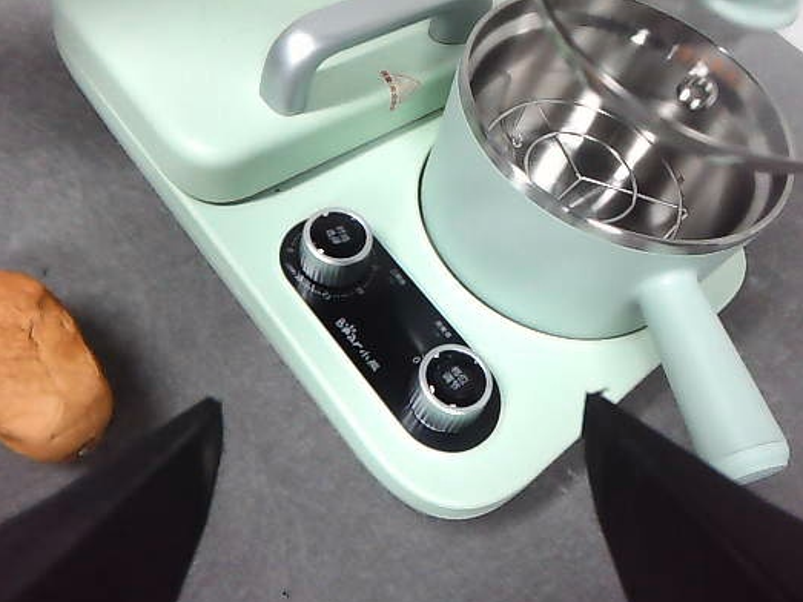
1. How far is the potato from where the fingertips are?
230 mm
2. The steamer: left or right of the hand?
right
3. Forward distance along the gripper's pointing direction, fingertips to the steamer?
169 mm
